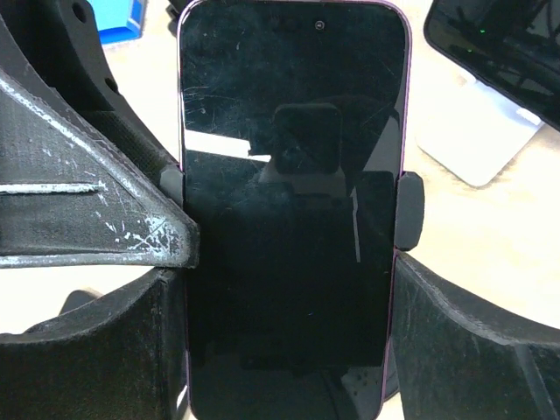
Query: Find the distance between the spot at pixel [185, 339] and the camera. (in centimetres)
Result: 12.8 cm.
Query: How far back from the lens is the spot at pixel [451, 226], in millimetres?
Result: 282 mm.
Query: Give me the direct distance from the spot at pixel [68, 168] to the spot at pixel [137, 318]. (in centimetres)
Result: 5.5 cm.
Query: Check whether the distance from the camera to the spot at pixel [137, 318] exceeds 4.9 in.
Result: No.
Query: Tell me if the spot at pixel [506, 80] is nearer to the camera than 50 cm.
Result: Yes.
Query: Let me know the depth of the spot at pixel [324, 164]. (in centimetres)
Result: 11.6 cm.
